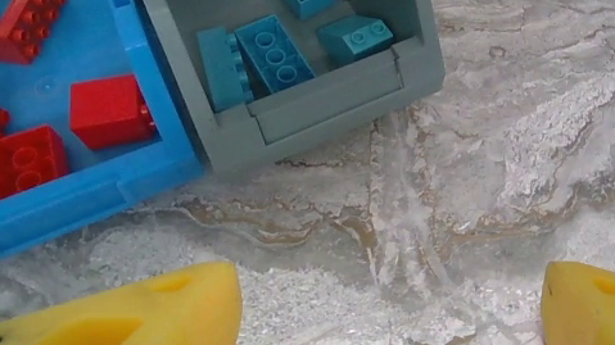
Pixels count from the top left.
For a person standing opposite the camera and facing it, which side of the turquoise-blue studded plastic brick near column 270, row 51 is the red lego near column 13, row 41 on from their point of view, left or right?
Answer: right
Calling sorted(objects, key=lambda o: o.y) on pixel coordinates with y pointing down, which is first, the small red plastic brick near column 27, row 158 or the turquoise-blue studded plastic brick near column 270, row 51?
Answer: the turquoise-blue studded plastic brick
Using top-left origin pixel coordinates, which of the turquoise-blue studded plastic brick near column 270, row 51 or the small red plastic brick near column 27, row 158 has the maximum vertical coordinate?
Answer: the small red plastic brick
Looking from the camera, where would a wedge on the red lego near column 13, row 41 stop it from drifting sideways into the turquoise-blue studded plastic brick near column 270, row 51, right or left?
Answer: right
